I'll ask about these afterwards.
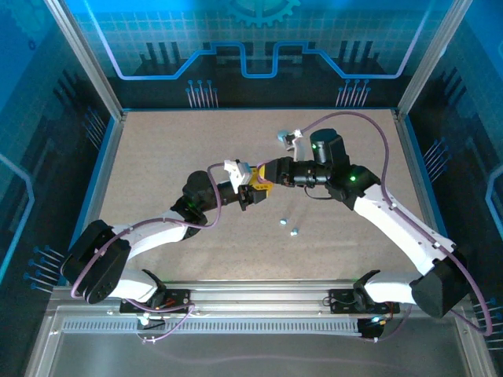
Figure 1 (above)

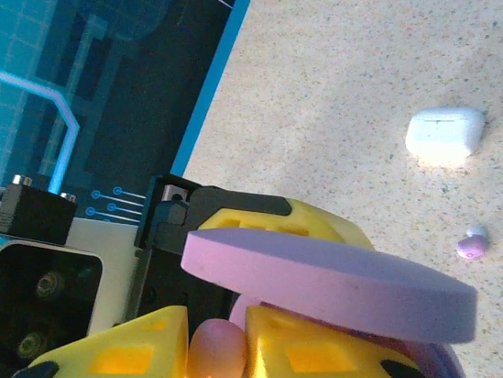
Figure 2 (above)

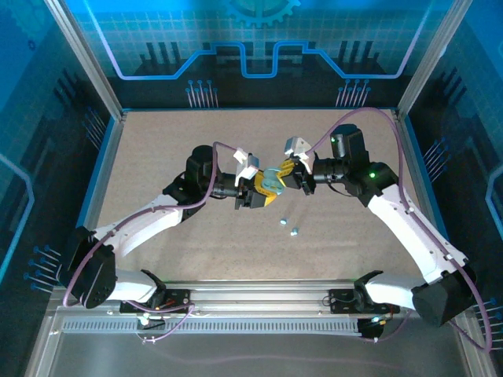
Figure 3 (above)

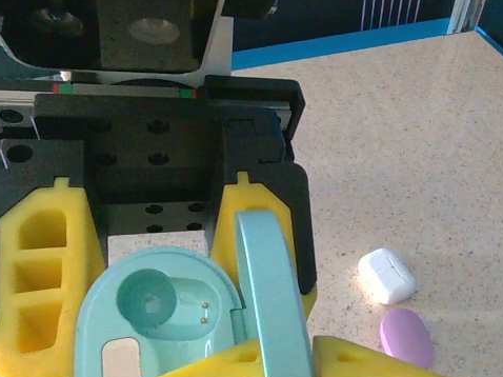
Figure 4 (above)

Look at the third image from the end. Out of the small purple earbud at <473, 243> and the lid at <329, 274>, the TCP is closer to the lid.
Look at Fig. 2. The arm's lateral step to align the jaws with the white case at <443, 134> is 20 cm to the right.
